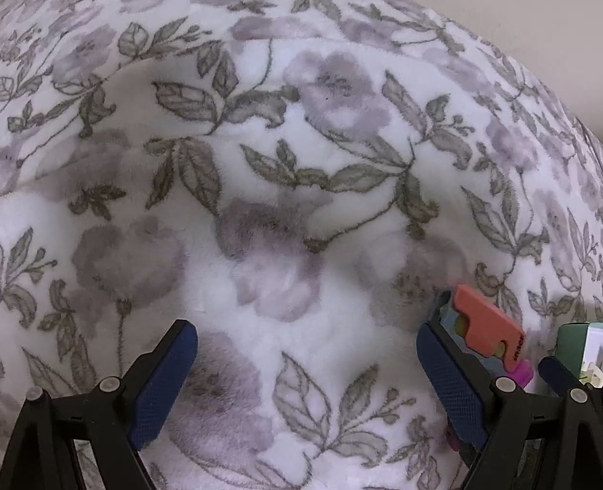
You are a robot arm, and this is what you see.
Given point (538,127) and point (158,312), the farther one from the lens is point (538,127).
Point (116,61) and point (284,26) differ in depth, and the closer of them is point (116,61).
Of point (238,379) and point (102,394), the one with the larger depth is point (238,379).
